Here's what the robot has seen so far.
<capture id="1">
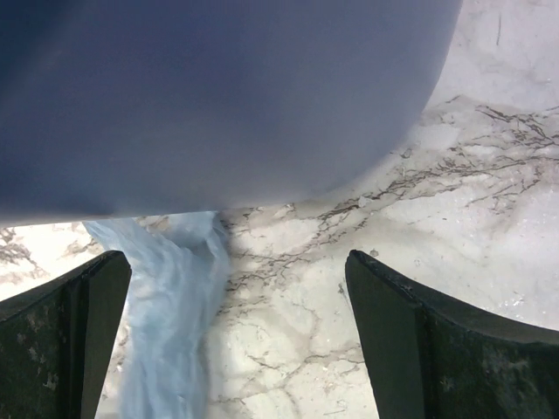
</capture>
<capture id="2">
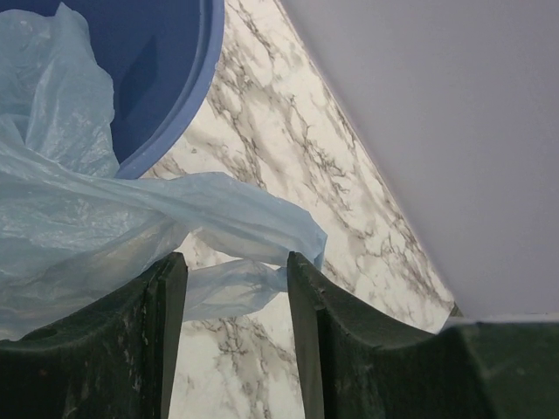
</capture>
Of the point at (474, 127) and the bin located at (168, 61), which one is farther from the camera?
the point at (474, 127)

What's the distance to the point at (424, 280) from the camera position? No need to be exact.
666 mm

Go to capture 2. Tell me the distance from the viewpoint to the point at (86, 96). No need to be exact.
126 mm

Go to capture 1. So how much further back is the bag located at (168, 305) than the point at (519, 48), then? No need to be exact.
76 mm

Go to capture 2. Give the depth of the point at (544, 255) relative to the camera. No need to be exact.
580 mm

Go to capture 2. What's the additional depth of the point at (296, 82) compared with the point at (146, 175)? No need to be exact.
190 mm

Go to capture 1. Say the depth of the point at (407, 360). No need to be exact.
94 mm

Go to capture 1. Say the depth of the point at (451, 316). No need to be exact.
84 mm

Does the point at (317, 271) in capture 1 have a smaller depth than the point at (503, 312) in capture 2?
yes

